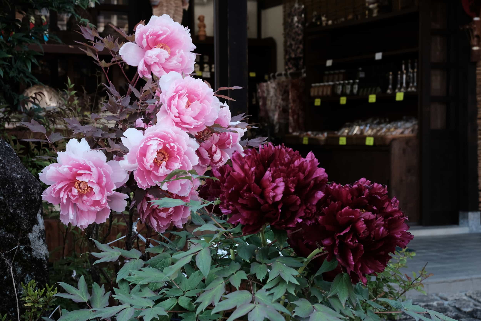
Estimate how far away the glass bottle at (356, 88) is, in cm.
655.9
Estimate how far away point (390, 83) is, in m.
6.086
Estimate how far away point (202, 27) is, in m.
7.625
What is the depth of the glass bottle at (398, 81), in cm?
599.6
